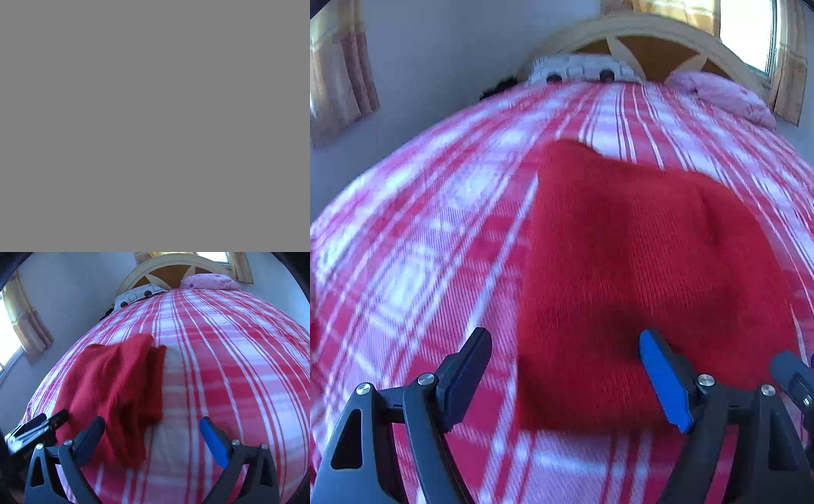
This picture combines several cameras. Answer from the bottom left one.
Question: Give the depth of pixel <190, 388> relative to the camera. Reply in plain English.
Answer: That's 0.150 m.

Question: Hey, which is nearer the camera, pixel <178, 327> or pixel <108, 374>? Reply in plain English.
Answer: pixel <108, 374>

Question: Between pixel <190, 388> and pixel <178, 327>, how far is it? Reply in plain English.
Answer: Close to 0.212 m.

Question: Which object has the greater depth, pixel <133, 394> or pixel <71, 348>? Reply in plain English.
Answer: My answer is pixel <71, 348>.

Question: Along the viewing direction, how far away is pixel <96, 386>? Reply in plain English.
Answer: Somewhere near 0.140 m.

Question: Along the viewing direction, how far away is pixel <59, 338>? Reply in plain English.
Answer: 1.067 m.

Question: What distance separates pixel <59, 338> from pixel <108, 374>? Reply in plain English.
Answer: Looks like 1.539 m.

